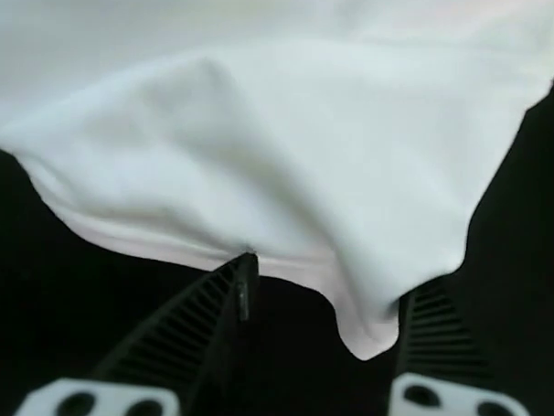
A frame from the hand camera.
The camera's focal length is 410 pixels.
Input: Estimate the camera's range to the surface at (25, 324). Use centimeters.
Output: 16.0cm
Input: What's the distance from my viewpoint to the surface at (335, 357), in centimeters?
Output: 16.0cm
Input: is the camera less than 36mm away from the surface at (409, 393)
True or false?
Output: False
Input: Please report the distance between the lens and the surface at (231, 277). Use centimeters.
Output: 11.8cm
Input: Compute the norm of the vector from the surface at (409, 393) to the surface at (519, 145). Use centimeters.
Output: 8.6cm
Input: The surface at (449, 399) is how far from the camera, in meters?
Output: 0.076m
